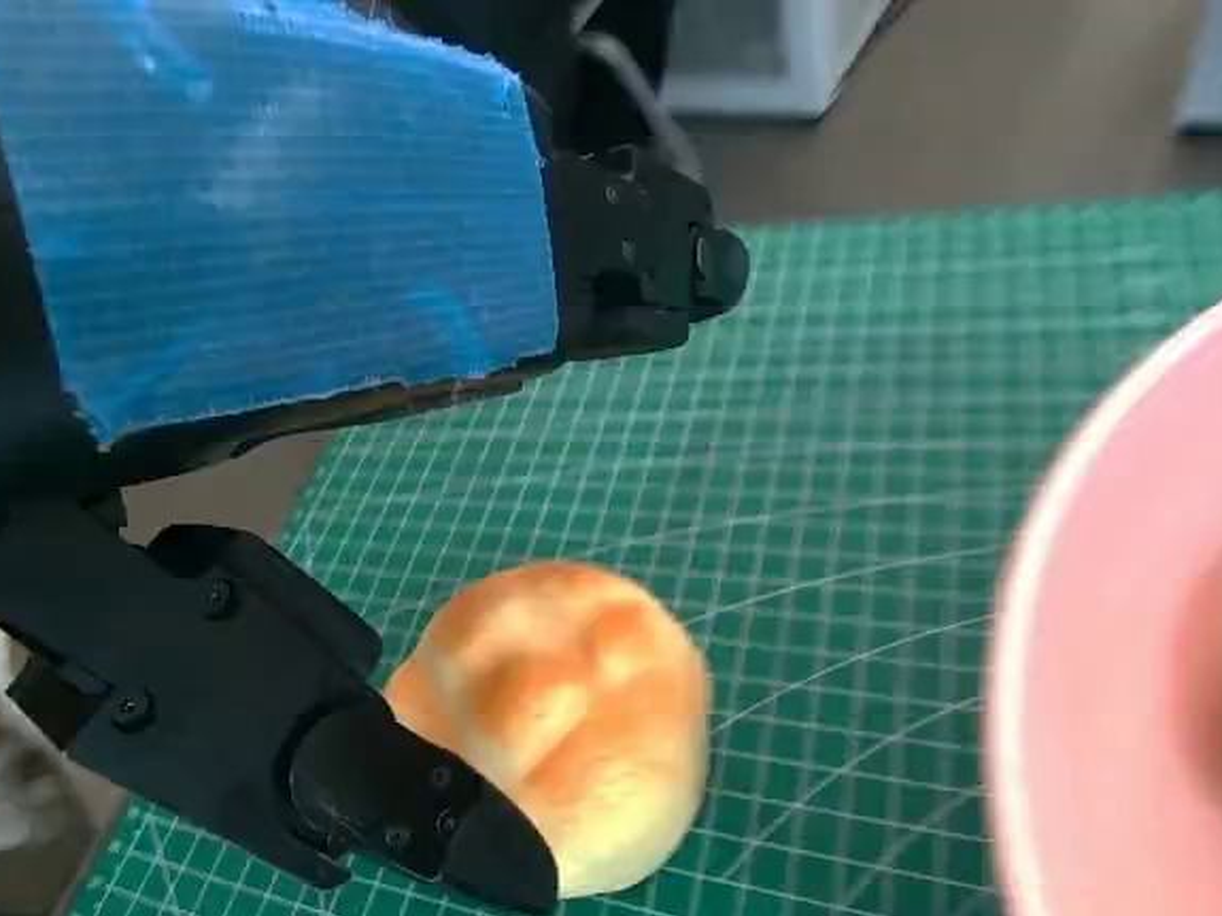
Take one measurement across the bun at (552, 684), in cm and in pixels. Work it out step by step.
Physical size ≈ 7.4 cm
Edges: (463, 586), (686, 832)
Apparent size = √((686 − 463)² + (832 − 586)²) = 332 px
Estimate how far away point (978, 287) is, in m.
0.27
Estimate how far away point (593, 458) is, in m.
0.28
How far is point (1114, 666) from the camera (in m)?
0.11
